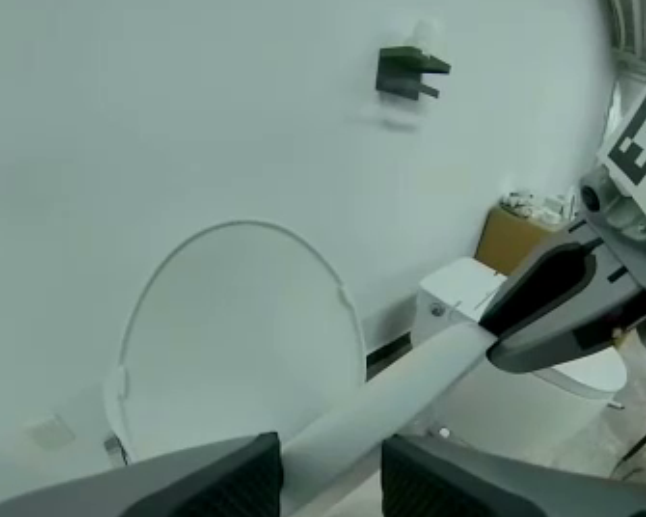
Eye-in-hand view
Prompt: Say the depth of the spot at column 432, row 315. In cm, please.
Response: about 84.6 cm

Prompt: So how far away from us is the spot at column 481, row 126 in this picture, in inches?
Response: about 38.7 in

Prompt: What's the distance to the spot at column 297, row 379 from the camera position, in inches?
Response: about 14.9 in

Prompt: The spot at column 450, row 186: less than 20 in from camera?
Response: no

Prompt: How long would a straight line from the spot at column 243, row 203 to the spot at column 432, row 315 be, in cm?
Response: about 63.0 cm

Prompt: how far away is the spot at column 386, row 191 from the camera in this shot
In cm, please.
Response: about 82.4 cm

